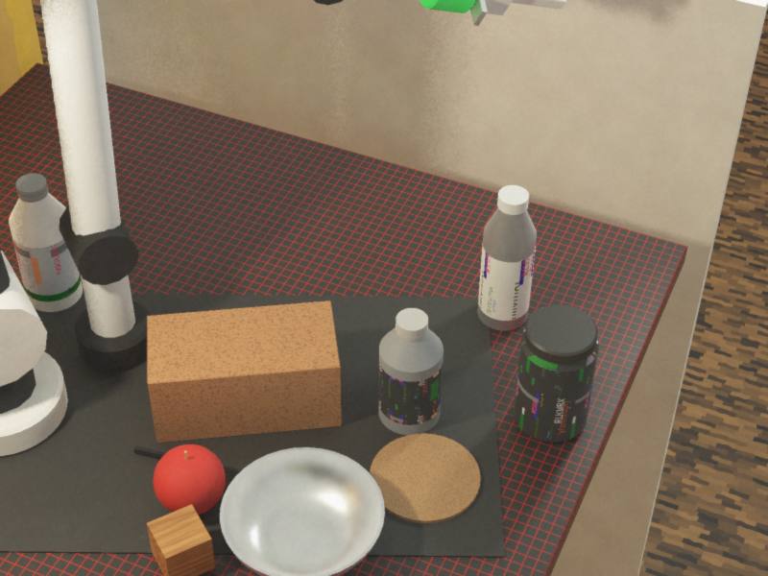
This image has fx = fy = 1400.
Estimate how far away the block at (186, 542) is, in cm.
125.8
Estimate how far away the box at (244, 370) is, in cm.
129.8
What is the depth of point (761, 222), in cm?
300.6
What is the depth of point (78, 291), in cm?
149.0
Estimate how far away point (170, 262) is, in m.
1.542
